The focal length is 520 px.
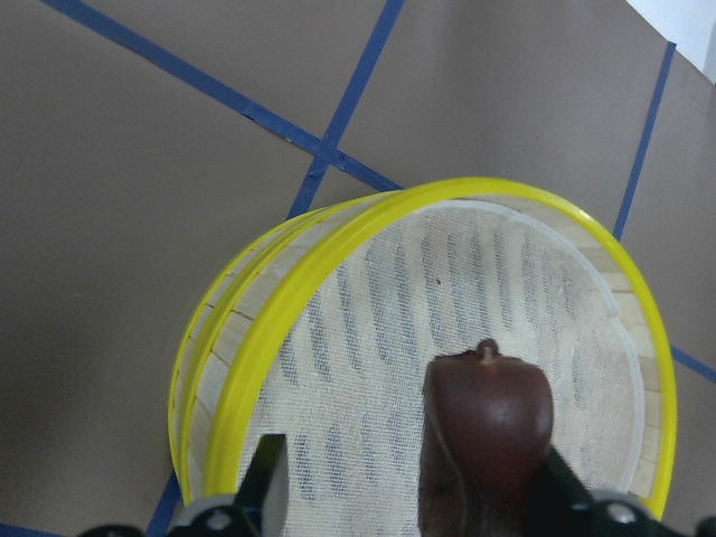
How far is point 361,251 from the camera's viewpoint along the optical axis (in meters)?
0.217

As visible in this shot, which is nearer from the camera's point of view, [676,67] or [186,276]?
[186,276]

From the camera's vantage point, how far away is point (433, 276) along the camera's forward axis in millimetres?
234

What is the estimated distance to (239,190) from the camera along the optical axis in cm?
28.2

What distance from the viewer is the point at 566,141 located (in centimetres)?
38.4

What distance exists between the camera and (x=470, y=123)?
347 mm

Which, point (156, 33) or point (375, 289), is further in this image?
point (156, 33)

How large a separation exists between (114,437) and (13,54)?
0.618ft

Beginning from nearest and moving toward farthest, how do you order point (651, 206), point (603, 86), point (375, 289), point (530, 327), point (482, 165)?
point (375, 289)
point (530, 327)
point (482, 165)
point (603, 86)
point (651, 206)

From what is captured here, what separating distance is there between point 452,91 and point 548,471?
0.886 ft

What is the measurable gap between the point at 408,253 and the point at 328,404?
0.073 metres

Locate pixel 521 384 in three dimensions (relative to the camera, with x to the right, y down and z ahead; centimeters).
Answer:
(4.3, 3.2, 14.1)

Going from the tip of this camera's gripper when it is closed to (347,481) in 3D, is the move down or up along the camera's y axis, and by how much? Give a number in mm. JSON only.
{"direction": "down", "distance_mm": 31}

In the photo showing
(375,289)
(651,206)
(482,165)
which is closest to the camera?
(375,289)

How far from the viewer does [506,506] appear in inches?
5.48

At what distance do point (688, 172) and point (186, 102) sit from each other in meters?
0.413

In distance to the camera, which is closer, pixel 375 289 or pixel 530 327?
pixel 375 289

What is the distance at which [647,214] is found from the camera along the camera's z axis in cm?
42.4

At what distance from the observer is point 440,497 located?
153 millimetres

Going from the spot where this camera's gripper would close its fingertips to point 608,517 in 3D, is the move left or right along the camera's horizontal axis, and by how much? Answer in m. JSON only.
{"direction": "right", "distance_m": 0.038}

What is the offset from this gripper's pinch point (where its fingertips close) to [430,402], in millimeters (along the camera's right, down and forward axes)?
(7, -21, -15)

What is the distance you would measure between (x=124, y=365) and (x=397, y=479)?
5.71 inches

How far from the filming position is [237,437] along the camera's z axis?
163 mm

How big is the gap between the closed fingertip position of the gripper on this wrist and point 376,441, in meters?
0.065

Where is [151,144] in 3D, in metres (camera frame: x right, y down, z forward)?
(-0.108, -0.062, 0.263)

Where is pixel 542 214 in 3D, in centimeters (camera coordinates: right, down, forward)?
(7.8, -2.3, 22.7)

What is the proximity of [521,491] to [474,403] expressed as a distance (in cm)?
2.7
